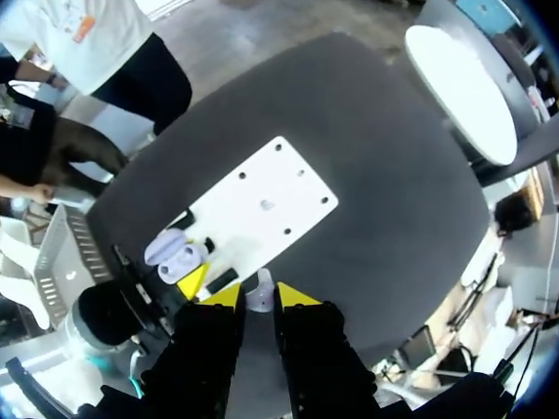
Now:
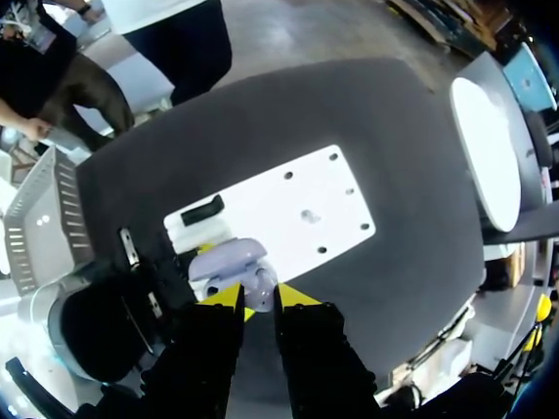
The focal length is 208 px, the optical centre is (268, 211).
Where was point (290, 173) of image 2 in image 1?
[243, 173]
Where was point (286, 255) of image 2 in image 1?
[257, 242]
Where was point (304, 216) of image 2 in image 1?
[263, 206]
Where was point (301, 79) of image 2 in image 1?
[239, 88]
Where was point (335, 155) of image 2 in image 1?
[279, 145]
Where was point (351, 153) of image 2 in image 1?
[298, 138]
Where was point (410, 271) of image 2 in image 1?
[391, 231]
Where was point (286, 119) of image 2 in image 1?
[232, 128]
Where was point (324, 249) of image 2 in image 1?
[289, 230]
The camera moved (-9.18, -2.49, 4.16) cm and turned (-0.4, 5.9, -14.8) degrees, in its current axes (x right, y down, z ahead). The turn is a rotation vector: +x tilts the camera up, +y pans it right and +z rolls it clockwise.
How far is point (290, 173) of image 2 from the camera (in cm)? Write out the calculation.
Match in image 1: (243, 173)
Lens distortion: small
Without the rotation = (243, 173) rotated by (0.4, -5.9, 14.8) degrees = (232, 163)
Disparity in x = 232 - 290 = -58 px
Pixels from centre = 232 - 268 = -36 px
Depth = (focal length * move right - pixels from centre * move ahead) / disparity = (208 * (-9.18) - (-36) * 4.16) / (-58) = (-1909.44 - (-149.76)) / (-58) = -1759.68 / (-58) = 30.3 cm
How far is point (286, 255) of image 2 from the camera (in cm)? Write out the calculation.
Match in image 1: (257, 242)
Lens distortion: small
Without the rotation = (257, 242) rotated by (0.4, -5.9, 14.8) degrees = (228, 234)
Disparity in x = 228 - 286 = -58 px
Pixels from centre = 228 - 268 = -40 px
Depth = (focal length * move right - pixels from centre * move ahead) / disparity = (208 * (-9.18) - (-40) * 4.16) / (-58) = (-1909.44 - (-166.4)) / (-58) = -1743.04 / (-58) = 30.1 cm
